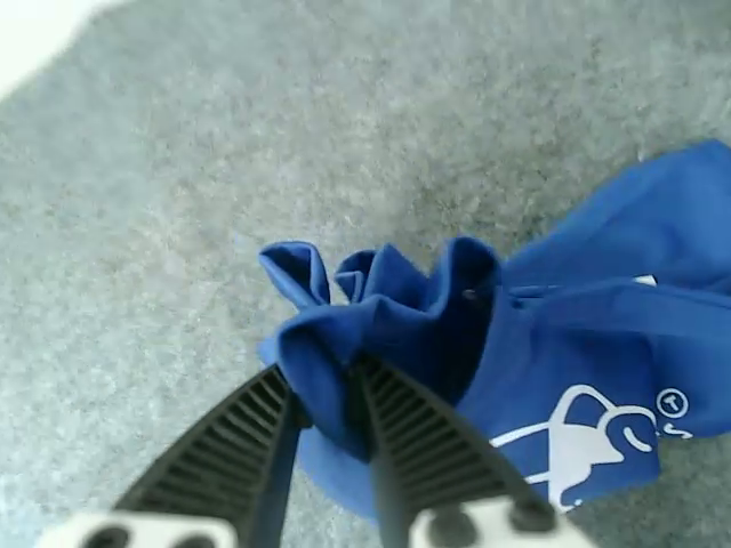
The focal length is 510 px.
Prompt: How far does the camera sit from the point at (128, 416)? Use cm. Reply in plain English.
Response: The point at (128, 416) appears at a camera distance of 32.7 centimetres.

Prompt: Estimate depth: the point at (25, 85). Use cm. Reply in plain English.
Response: The camera is separated from the point at (25, 85) by 41.3 centimetres.

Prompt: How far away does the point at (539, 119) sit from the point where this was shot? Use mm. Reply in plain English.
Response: Seen from the camera, the point at (539, 119) lies at a depth of 286 millimetres.

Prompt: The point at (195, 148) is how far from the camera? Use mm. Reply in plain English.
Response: From the lens, the point at (195, 148) is about 351 millimetres away.

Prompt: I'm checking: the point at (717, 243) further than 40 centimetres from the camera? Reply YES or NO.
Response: NO

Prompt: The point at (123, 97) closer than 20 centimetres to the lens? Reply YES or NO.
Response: NO

